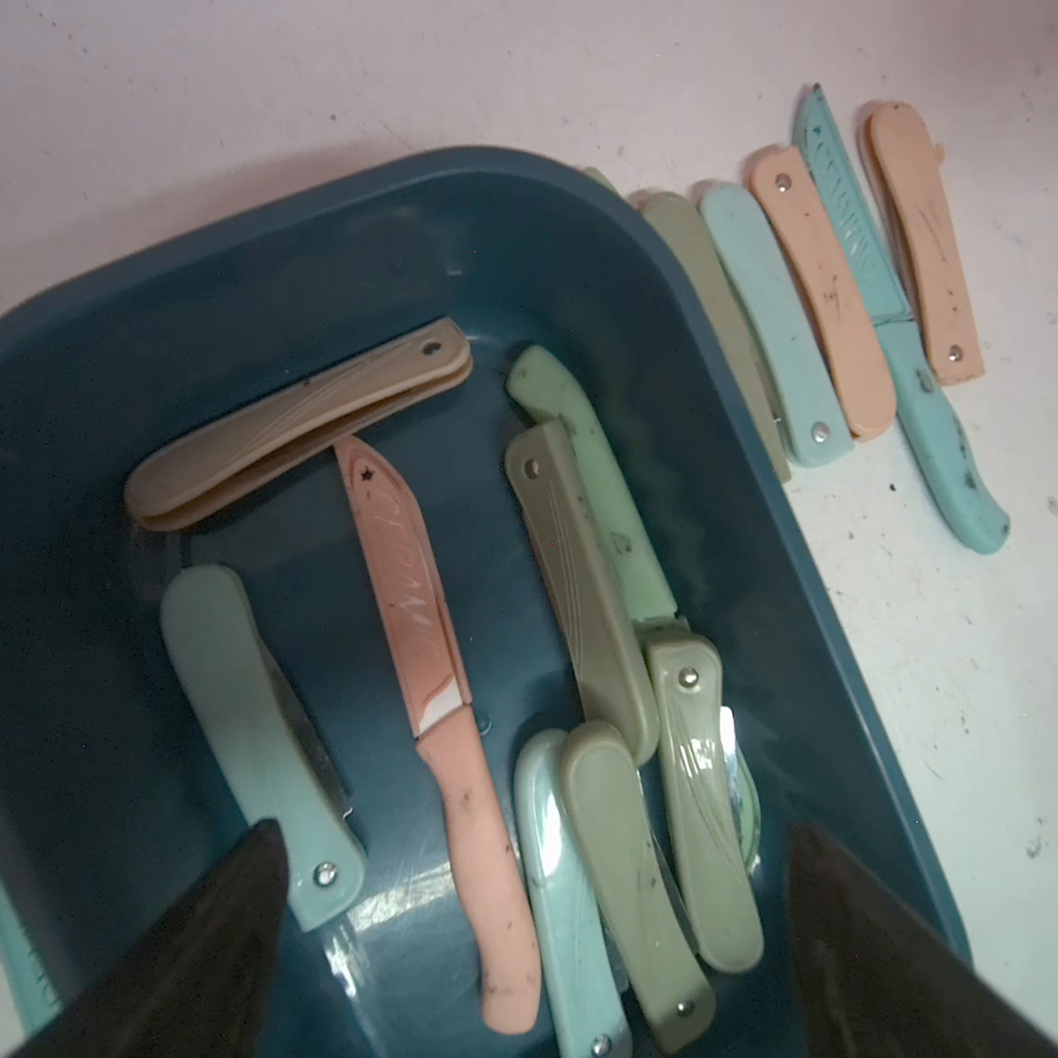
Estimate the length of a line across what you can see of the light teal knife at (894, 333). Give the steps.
Real span ≈ 16.2 cm
Endpoints: (798, 112), (991, 553)
Span in the image = √((991 − 798)² + (553 − 112)²) = 481 px
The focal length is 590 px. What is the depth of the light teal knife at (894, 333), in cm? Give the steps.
Depth = focal length × real span / span in the image = 590 × 16.2 / 481 = 19.9 cm
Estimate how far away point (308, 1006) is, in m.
0.160
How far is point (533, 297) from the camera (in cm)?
16.8
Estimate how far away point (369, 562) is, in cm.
16.7
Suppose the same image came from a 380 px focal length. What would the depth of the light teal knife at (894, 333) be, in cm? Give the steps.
Depth = focal length × real span / span in the image = 380 × 16.2 / 481 = 12.8 cm
